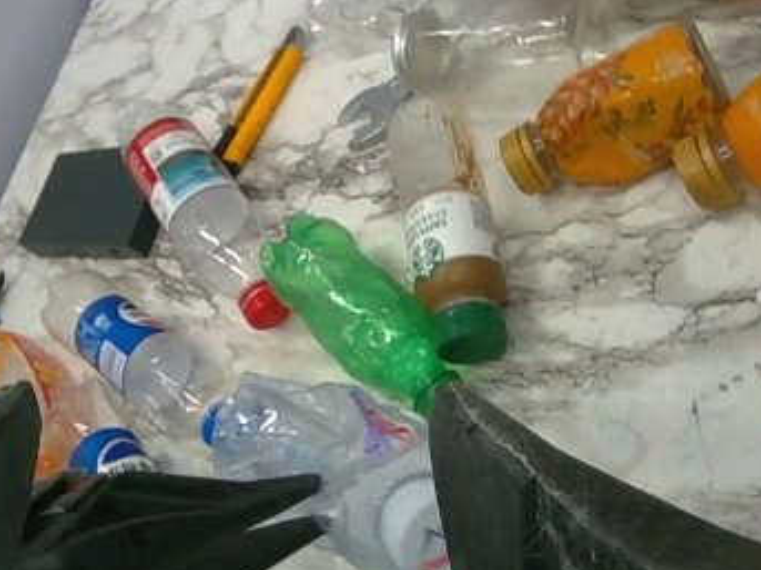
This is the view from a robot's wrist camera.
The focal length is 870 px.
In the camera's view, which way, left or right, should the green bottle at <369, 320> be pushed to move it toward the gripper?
Left.
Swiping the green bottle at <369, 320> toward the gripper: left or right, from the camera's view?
Left.
